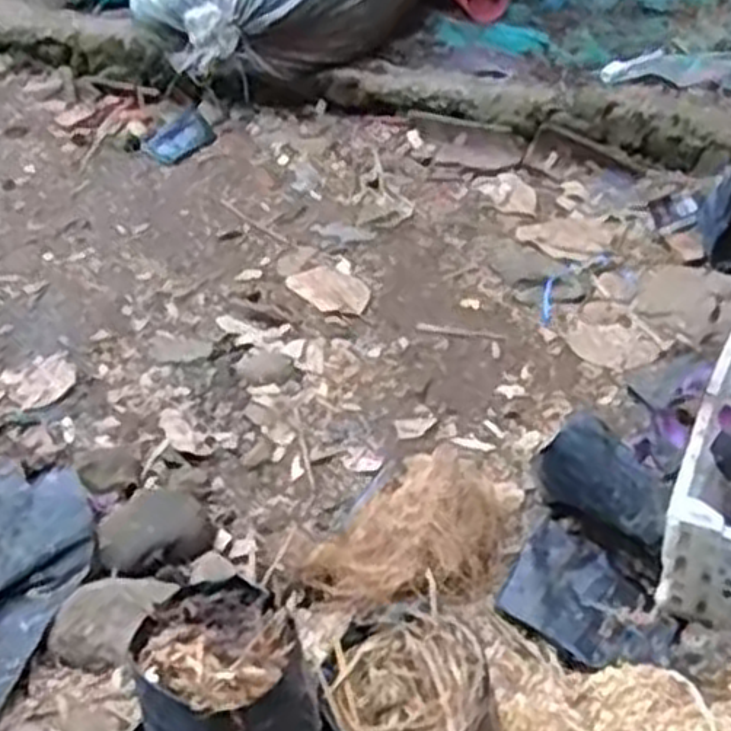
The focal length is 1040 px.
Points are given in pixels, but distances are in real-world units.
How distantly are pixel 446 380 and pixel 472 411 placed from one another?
0.192 ft

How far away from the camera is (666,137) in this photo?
1.357m

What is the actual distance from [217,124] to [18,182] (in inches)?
11.73

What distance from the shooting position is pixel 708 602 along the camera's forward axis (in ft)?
2.629

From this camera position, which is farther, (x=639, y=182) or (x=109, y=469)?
(x=639, y=182)

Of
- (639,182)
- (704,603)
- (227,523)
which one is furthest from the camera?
(639,182)

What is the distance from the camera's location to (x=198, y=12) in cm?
145.6

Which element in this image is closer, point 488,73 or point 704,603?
point 704,603

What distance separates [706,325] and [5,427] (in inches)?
28.66

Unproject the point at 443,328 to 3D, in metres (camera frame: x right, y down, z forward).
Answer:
(0.089, -0.042, 1.175)

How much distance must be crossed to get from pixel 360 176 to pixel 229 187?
0.182 meters

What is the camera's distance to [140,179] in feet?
4.844

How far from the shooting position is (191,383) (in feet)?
3.620

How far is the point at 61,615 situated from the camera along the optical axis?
84.6 cm

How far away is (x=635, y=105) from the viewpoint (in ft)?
4.515

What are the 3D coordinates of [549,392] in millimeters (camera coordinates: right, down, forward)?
(192, 28, 1076)

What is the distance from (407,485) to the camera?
0.903 m

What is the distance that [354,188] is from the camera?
1.418 meters

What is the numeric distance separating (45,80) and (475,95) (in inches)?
28.75

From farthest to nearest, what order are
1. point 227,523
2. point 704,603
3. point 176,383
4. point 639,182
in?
1. point 639,182
2. point 176,383
3. point 227,523
4. point 704,603

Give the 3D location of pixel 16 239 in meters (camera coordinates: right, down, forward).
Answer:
(-0.448, -0.163, 1.357)

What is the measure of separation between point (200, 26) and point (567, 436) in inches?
35.58

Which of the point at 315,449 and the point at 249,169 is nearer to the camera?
the point at 315,449
